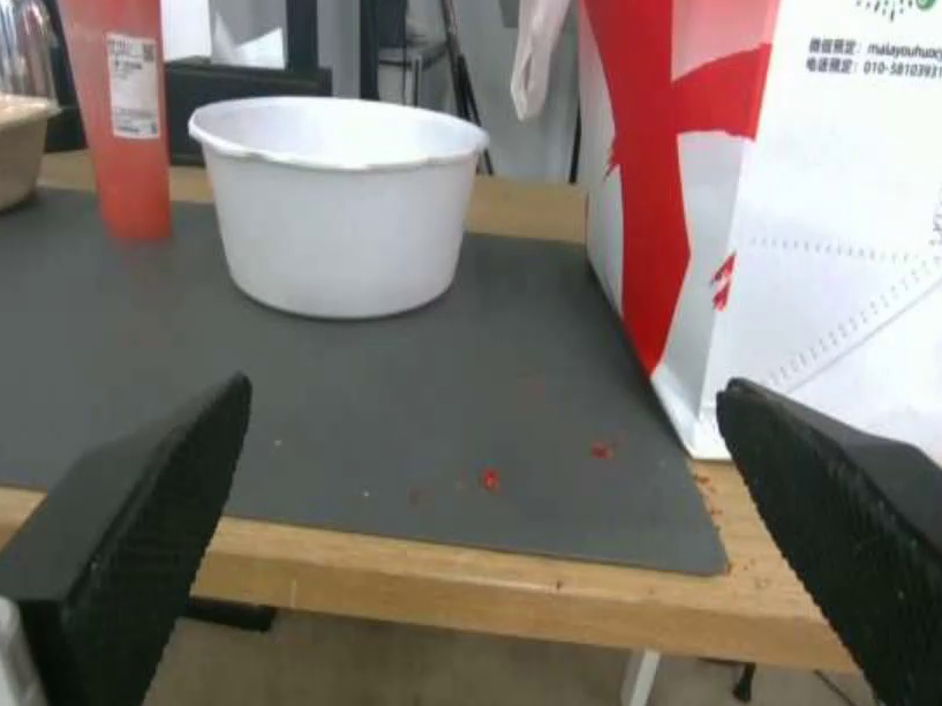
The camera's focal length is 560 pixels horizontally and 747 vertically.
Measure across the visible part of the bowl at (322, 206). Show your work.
Real size ≈ 17.8 cm
Opposite edges: (214, 200), (464, 216)
Apparent size = √((464 - 214)² + (216 - 200)²) = 251 px
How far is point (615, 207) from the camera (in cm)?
36.2
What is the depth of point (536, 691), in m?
1.214
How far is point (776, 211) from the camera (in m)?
0.259
